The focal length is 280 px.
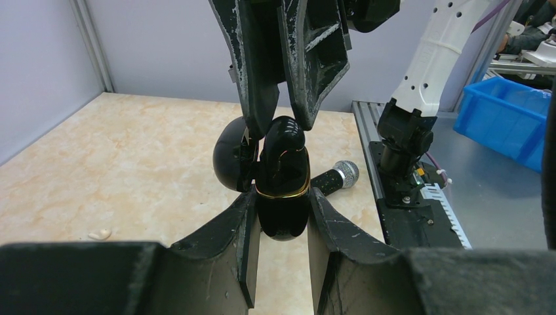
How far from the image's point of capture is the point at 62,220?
0.440 metres

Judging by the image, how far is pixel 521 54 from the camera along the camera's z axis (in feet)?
3.921

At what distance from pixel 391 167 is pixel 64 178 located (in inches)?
23.82

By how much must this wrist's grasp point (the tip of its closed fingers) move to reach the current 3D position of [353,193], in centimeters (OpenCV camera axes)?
(13.0, 4.8, 37.5)

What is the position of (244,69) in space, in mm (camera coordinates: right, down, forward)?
(-15, -35, 114)

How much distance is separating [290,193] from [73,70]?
0.845 meters

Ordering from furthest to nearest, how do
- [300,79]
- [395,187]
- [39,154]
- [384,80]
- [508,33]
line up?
1. [508,33]
2. [384,80]
3. [39,154]
4. [395,187]
5. [300,79]

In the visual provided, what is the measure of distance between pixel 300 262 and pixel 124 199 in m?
0.316

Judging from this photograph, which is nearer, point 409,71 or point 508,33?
point 409,71

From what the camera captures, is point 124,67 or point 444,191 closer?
point 444,191

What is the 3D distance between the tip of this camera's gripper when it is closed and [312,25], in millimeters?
92

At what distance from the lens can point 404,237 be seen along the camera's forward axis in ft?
1.468

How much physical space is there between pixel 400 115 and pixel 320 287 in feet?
1.471

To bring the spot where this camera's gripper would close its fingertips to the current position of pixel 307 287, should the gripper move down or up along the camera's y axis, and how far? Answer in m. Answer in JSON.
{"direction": "down", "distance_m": 0.154}

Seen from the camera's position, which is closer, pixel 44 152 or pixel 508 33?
pixel 44 152

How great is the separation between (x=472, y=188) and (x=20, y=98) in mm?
943

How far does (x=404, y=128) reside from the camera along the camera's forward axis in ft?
1.541

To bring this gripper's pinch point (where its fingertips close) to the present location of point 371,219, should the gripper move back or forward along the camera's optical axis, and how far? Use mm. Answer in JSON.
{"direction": "forward", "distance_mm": 329}

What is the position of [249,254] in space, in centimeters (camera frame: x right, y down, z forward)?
(-1.1, 3.3, 9.5)

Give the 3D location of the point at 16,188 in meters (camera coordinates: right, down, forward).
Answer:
(-0.465, 0.054, 0.489)

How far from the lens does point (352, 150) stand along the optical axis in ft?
2.078

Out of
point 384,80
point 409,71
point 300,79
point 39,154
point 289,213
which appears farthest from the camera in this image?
point 384,80

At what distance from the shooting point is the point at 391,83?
2.598 ft

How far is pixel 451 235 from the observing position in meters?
0.452

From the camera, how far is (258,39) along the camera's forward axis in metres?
0.133

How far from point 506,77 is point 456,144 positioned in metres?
0.785

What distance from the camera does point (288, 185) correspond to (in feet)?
0.399
